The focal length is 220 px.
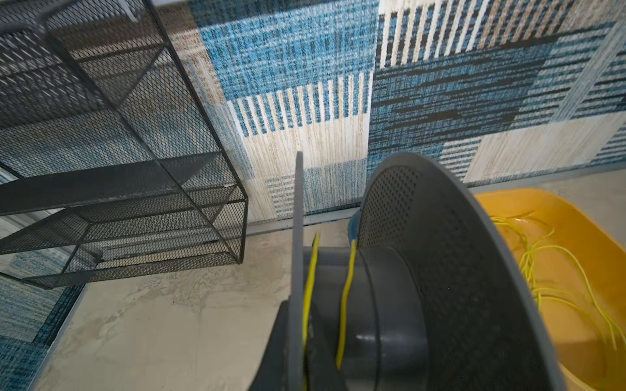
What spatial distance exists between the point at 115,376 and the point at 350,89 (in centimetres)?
53.7

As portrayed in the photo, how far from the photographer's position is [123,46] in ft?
0.720

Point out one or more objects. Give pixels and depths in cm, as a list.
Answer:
- black rack [135, 220]: 43.4 cm

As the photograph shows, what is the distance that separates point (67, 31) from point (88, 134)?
0.169 m

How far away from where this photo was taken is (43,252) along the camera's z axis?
1.426ft

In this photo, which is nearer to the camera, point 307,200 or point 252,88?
point 252,88

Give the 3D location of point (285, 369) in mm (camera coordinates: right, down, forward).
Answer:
(-4, 47, 60)

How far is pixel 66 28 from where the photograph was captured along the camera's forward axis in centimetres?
20.7

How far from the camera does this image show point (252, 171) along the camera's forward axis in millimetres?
409

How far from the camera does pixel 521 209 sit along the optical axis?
0.373 meters

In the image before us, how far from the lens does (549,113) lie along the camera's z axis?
0.376 m

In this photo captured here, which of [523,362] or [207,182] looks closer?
[523,362]

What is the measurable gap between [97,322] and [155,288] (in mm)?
101

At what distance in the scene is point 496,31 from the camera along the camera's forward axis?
28.7cm

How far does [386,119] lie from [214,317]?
0.419m

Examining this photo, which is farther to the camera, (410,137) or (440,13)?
(410,137)

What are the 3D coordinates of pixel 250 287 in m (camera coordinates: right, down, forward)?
(-0.090, 0.163, 0.390)

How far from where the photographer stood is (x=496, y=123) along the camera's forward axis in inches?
15.04
